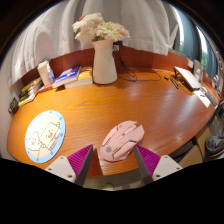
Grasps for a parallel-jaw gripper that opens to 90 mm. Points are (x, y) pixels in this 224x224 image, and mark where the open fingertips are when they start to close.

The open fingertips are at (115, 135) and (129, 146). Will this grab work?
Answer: No

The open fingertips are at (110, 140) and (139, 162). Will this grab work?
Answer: No

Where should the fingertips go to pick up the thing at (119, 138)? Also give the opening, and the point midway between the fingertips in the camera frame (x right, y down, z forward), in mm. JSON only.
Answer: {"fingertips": [[109, 130], [136, 151]], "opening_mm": 88, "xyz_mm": [25, 71, 205]}

